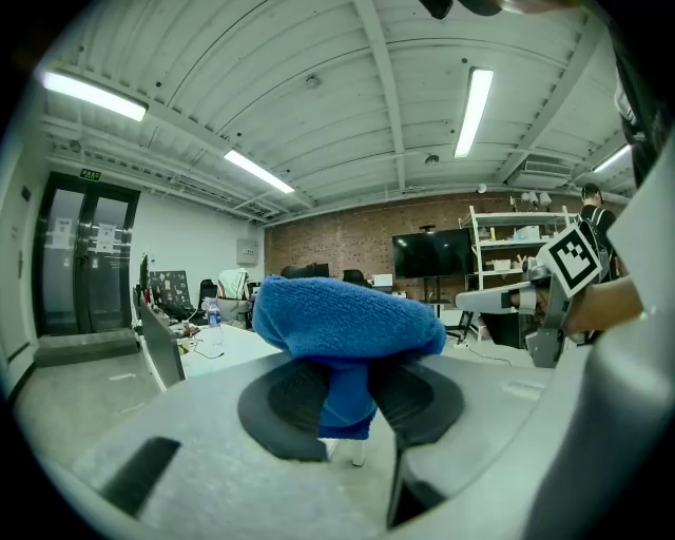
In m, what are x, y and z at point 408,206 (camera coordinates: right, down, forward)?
(1.291, -1.179, 2.875)

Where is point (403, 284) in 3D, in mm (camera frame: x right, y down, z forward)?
(1118, 323, 2809)

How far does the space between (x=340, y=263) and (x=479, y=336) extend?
109.41 inches

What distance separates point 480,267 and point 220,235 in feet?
15.995

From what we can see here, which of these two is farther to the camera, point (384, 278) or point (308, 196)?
point (308, 196)

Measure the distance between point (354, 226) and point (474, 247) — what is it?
2.209 m

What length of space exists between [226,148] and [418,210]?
127.52 inches

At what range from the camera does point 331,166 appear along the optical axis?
2.387 meters

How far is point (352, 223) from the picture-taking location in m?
3.264

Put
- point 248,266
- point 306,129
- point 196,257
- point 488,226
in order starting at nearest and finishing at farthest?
point 306,129 → point 488,226 → point 196,257 → point 248,266

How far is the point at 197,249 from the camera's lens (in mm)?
2548

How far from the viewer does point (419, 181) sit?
9.106ft

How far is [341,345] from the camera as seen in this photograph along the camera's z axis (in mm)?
66

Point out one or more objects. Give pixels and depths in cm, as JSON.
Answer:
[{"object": "blue cloth", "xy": [347, 316], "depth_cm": 6.8}]

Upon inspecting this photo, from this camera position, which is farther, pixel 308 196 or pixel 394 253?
pixel 308 196

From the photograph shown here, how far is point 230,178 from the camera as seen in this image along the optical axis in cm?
225.6

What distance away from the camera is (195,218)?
8.172 feet

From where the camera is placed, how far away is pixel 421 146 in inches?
72.63
